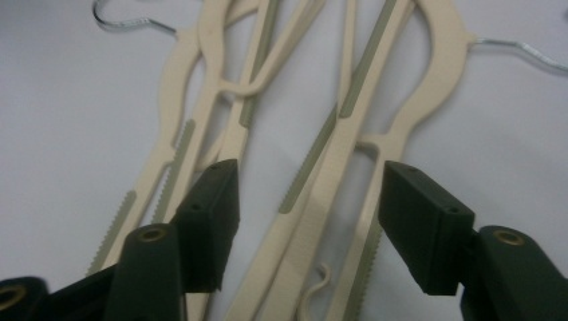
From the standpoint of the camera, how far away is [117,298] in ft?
0.157

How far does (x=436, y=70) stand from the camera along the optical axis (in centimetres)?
17.1

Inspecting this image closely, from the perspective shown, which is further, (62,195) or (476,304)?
(62,195)

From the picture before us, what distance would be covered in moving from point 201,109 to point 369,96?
0.320 feet

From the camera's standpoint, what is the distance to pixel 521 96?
6.42 inches

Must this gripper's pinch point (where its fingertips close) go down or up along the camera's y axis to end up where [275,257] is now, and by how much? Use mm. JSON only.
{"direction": "down", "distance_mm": 38}

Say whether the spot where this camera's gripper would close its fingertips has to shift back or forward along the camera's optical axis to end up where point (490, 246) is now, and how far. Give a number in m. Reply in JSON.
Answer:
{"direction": "back", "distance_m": 0.050}

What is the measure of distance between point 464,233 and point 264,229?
0.090 m

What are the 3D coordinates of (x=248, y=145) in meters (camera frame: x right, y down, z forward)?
(-0.019, -0.008, 0.159)

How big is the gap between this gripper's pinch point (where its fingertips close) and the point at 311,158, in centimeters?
4.1

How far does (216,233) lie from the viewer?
0.072 m

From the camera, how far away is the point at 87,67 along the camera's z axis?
0.622 feet

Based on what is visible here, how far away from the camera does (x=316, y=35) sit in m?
0.190

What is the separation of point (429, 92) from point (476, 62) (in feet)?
0.135

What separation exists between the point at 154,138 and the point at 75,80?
0.075 m

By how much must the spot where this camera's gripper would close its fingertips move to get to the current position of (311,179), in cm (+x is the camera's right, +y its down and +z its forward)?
(0.5, 0.3, 3.5)

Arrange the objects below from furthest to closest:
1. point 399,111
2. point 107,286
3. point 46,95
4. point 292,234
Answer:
point 46,95, point 399,111, point 292,234, point 107,286

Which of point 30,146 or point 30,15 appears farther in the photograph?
point 30,15

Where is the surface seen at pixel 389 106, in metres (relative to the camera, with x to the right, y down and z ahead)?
(0.060, -0.031, 0.165)

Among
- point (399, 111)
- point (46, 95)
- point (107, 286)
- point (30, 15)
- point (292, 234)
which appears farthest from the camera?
point (30, 15)

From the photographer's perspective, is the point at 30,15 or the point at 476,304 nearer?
the point at 476,304

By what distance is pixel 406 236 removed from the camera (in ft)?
0.271

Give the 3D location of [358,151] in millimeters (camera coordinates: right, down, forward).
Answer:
(40, -5, 155)

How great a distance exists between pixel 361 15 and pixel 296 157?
11.4 centimetres

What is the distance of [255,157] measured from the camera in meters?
0.156

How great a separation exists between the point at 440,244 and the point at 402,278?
0.224 feet

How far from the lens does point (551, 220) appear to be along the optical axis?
13.5 cm
